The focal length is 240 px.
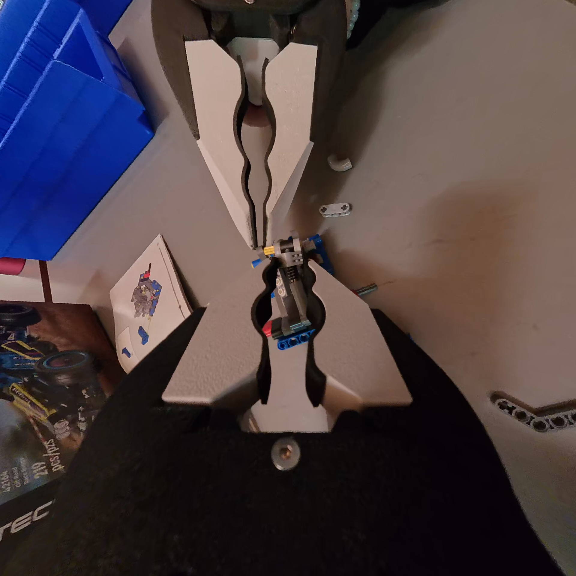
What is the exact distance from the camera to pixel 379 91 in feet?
0.624

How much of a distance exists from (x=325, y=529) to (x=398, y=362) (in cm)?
4.7

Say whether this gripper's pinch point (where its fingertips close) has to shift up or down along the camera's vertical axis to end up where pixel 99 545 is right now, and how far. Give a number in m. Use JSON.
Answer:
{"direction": "down", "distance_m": 0.056}

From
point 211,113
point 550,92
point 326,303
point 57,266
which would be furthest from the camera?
point 57,266

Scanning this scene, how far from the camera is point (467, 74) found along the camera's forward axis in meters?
0.166

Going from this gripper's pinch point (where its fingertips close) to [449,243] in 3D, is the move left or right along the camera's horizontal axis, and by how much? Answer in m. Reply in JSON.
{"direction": "right", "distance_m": 0.106}

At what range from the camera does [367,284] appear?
17.6 centimetres

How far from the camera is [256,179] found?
0.756 ft

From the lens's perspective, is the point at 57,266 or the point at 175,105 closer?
the point at 175,105

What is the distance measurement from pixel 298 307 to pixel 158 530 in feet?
0.392

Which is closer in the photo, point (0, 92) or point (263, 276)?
point (263, 276)

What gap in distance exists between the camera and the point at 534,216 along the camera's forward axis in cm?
14.2

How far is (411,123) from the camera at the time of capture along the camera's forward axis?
0.177 m

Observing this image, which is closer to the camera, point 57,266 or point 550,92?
point 550,92

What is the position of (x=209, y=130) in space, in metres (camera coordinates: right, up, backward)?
(-0.040, 0.081, -0.124)

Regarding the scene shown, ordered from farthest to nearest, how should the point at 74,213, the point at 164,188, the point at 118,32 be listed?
the point at 118,32 → the point at 74,213 → the point at 164,188

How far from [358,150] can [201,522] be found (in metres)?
0.223

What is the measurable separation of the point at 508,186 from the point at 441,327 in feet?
0.314

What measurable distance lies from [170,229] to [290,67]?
0.208 meters

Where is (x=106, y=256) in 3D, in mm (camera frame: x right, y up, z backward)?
(-238, 42, -317)

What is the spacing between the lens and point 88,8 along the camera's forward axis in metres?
0.409

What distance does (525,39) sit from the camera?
0.154 metres

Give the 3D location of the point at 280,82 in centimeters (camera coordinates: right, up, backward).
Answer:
(-0.4, 10.2, -12.0)

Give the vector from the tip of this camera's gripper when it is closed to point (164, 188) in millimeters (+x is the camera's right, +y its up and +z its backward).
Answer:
(-146, 103, -133)

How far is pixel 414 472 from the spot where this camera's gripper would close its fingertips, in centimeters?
11.9

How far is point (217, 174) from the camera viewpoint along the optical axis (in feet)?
0.433

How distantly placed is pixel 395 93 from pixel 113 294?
0.353m
